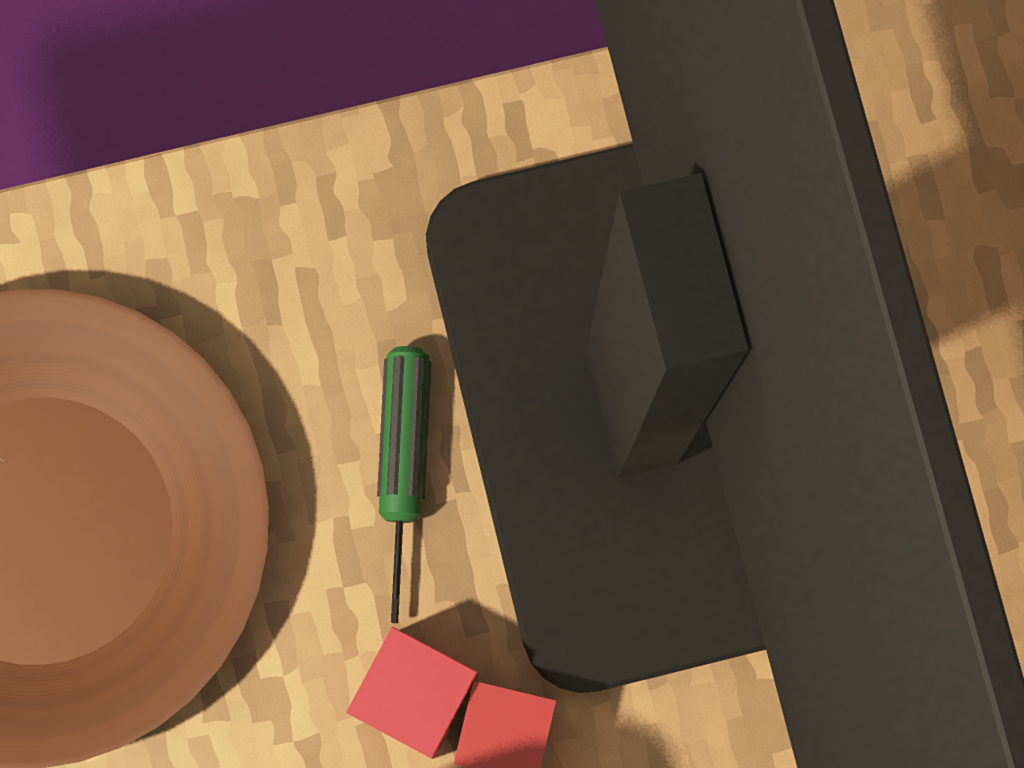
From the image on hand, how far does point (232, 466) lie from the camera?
90.7 centimetres

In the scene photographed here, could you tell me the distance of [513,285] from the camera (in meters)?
0.93

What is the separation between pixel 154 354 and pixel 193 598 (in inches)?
4.00

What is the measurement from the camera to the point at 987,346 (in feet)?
3.07

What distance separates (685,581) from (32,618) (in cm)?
26.9

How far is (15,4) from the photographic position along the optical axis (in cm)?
177.7

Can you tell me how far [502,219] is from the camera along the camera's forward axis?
0.93 meters

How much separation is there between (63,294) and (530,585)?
22.6 centimetres

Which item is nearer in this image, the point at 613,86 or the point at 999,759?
the point at 999,759

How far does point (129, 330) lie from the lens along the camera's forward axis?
0.91 m

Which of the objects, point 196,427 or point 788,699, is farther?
point 196,427

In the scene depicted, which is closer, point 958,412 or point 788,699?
point 788,699

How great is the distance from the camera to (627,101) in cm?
80.4

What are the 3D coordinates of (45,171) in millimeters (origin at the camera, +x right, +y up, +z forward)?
(-369, 168, 1755)

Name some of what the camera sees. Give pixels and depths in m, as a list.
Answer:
- monitor (778, 377): 0.618 m

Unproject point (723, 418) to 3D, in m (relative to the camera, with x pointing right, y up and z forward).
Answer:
(0.072, -0.012, 0.752)

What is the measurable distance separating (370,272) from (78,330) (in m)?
0.12

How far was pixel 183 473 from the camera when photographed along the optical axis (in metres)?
0.92
